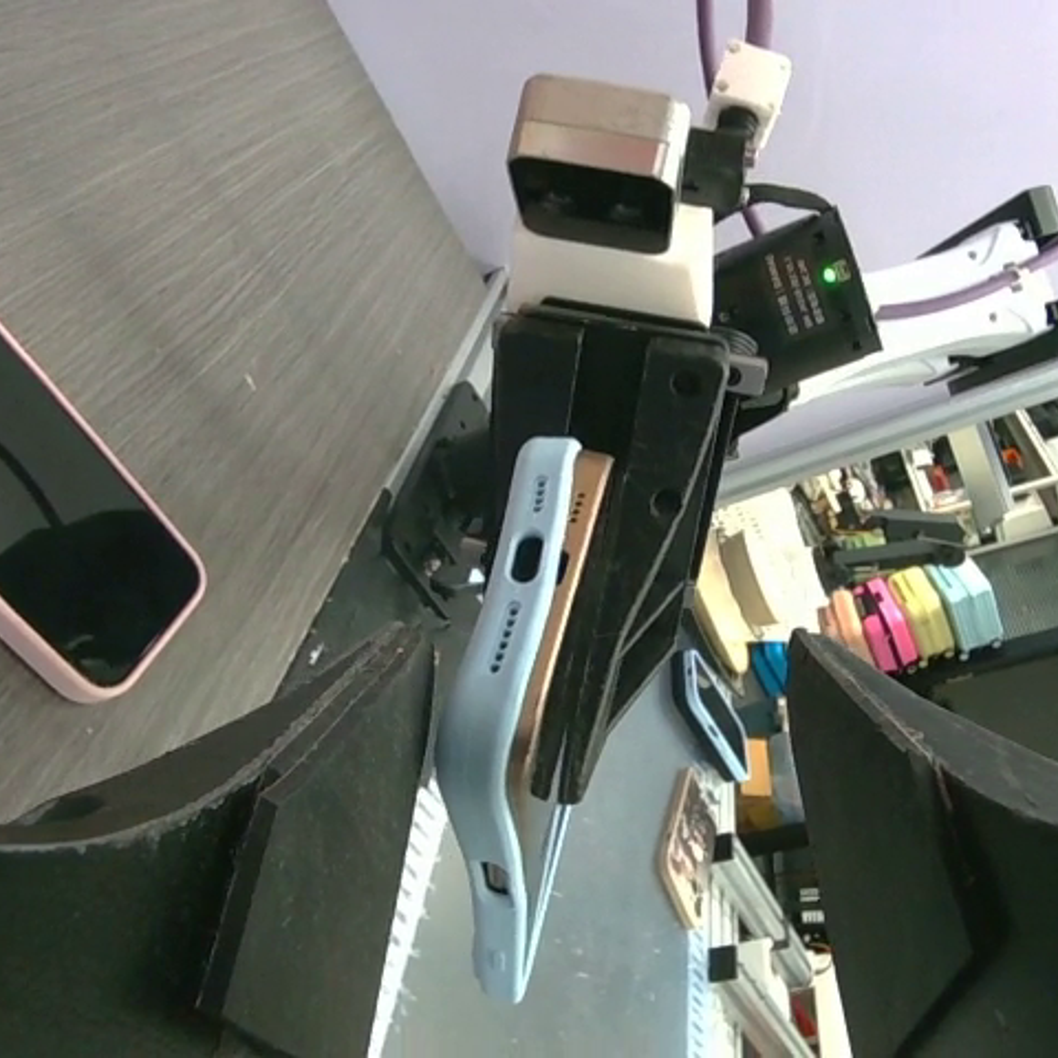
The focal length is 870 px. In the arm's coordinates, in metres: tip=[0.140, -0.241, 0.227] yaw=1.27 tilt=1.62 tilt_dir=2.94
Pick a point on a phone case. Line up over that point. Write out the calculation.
Phone case: pixel (497, 750)
Where the gripper would land: (554, 657)
Offset right in the image ~ -0.003 m
Offset up in the image ~ -0.018 m
Image right, in the arm's axes = (cos(yaw), sin(yaw)) = (cos(1.27), sin(1.27)) = (0.296, 0.955)
Image up, in the arm's axes = (-sin(yaw), cos(yaw)) = (-0.955, 0.296)
Move = offset right * image right + offset up * image up = -0.003 * (0.296, 0.955) + (-0.018) * (-0.955, 0.296) = (0.016, -0.008) m
New position = tip + move = (0.140, -0.241) + (0.016, -0.008) = (0.156, -0.249) m
Length of the move = sqrt(0.016**2 + (-0.008)**2) = 0.018 m
Lined up before the move (within 0.02 m)? 0.018 < 0.02, so yes
